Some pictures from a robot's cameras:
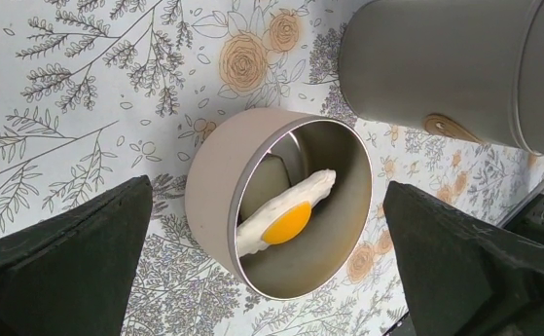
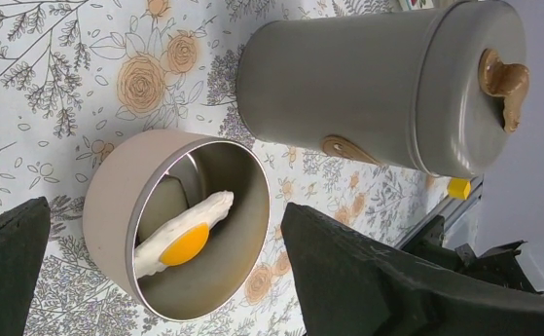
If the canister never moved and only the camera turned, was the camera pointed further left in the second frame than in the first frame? no
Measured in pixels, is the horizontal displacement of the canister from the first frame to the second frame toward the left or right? left
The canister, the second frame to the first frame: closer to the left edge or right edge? right edge
